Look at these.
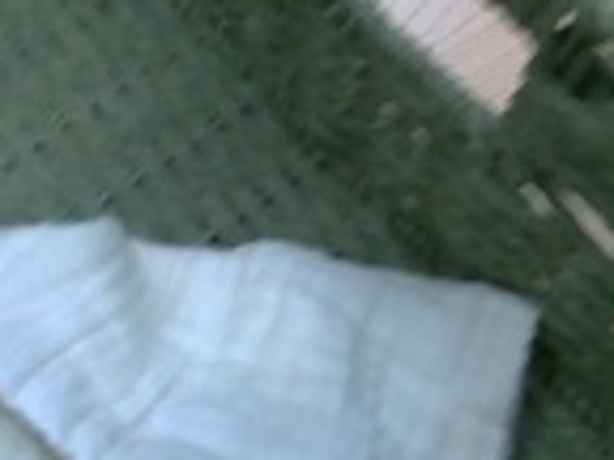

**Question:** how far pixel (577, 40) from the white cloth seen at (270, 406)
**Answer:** around 3.8 inches

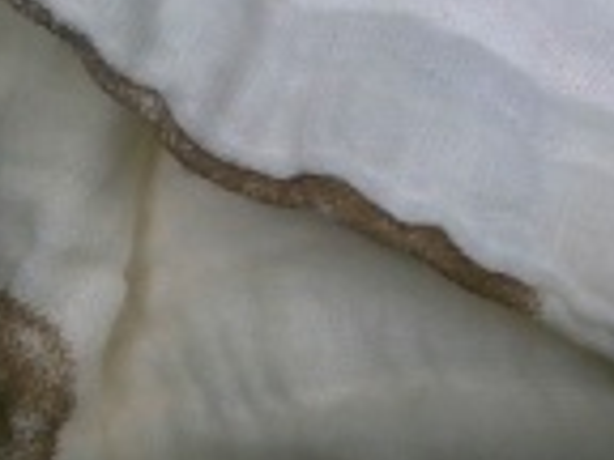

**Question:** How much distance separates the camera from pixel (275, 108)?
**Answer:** around 3.3 inches

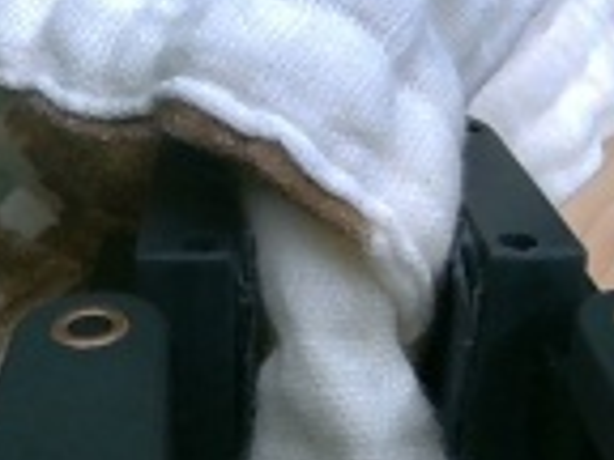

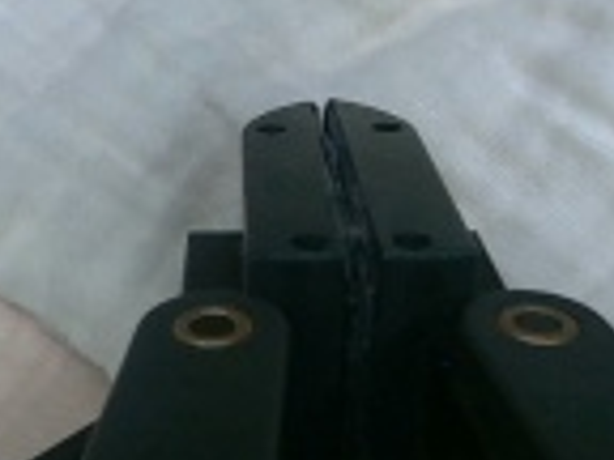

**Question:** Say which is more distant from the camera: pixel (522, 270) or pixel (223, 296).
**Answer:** pixel (522, 270)

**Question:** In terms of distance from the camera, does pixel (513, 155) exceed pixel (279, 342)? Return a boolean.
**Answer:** true

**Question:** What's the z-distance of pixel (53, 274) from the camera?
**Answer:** around 4.3 inches

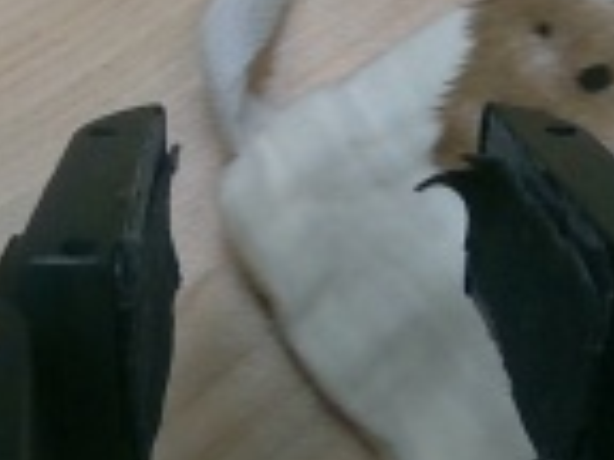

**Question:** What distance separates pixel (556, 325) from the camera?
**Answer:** around 3.4 inches

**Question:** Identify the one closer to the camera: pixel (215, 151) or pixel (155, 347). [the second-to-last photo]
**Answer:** pixel (155, 347)

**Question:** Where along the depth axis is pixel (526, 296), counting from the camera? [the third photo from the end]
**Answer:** around 3.2 inches

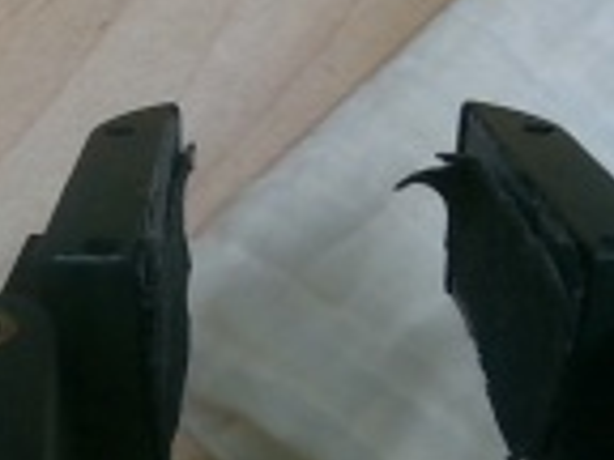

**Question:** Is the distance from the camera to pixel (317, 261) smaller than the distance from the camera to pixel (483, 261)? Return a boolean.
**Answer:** false

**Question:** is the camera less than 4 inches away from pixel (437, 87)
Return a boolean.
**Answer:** false

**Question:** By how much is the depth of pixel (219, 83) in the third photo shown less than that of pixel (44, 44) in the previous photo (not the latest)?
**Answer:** 2.2 inches

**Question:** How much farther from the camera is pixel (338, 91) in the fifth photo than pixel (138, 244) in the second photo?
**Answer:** 1.6 inches

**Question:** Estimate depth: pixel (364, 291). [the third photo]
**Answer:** around 3.4 inches

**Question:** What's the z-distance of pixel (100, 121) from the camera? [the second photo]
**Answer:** around 3.5 inches

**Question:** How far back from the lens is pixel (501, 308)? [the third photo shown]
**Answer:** around 3.2 inches

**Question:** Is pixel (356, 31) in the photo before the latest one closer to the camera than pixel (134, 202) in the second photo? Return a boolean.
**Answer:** false

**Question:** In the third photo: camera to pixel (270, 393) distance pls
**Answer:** around 3.4 inches

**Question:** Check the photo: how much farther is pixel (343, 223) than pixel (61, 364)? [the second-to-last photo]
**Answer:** around 1.9 inches

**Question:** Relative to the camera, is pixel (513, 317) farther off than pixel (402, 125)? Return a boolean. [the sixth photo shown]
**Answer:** false

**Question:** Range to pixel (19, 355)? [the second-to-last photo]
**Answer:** around 2.7 inches

